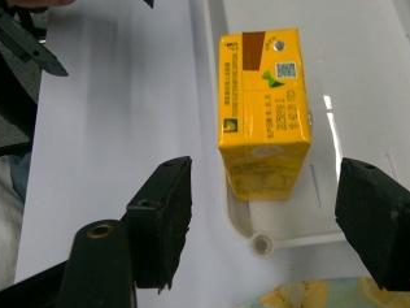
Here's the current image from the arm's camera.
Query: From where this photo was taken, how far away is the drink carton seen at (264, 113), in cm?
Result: approximately 12.6cm
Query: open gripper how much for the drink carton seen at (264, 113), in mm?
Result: approximately 40mm
